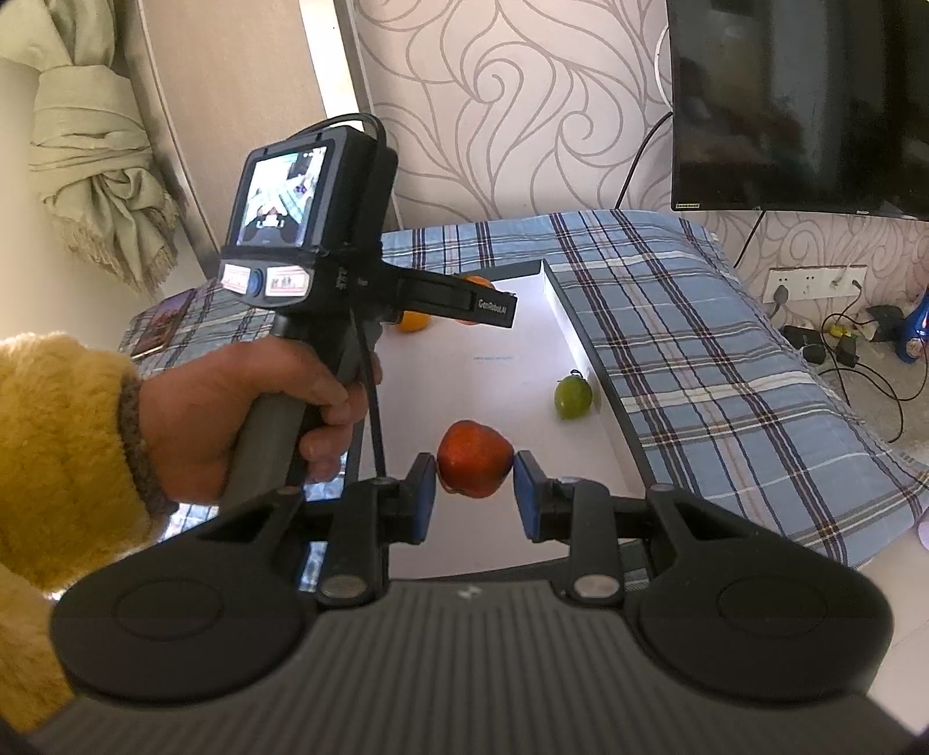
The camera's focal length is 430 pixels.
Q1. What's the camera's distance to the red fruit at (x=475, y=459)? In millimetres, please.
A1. roughly 135 mm

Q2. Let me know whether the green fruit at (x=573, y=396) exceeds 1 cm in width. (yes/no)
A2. yes

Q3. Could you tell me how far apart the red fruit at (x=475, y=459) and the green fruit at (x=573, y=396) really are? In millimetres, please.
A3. roughly 175 mm

